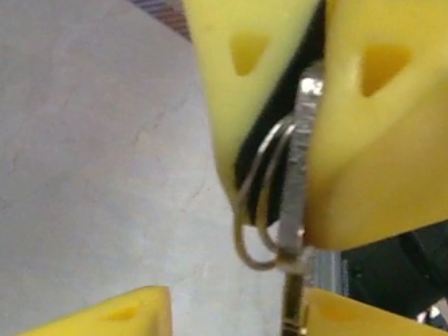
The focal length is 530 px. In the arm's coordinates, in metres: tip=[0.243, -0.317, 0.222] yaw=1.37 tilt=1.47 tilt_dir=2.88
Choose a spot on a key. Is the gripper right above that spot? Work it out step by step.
Key: pixel (297, 180)
Spot straight below the gripper: (226, 315)
Gap right in the image ~ -0.019 m (measured in the arm's xy plane; from this camera angle, the point appears right of the landing spot)
Gap up in the image ~ -0.018 m (measured in the arm's xy plane; from this camera angle, the point appears above the landing spot)
Image right, in the arm's axes = (cos(yaw), sin(yaw)) = (cos(1.37), sin(1.37)) = (0.199, 0.980)
Image up, in the arm's axes = (-sin(yaw), cos(yaw)) = (-0.980, 0.199)
Move = gap right * image right + gap up * image up = -0.019 * (0.199, 0.980) + (-0.018) * (-0.980, 0.199) = (0.014, -0.022) m
Target = tip + move = (0.243, -0.317) + (0.014, -0.022) = (0.257, -0.339) m
Length of the move = sqrt(0.014**2 + (-0.022)**2) = 0.026 m
Lined up (within 0.02 m)? 0.026 >= 0.02, so no
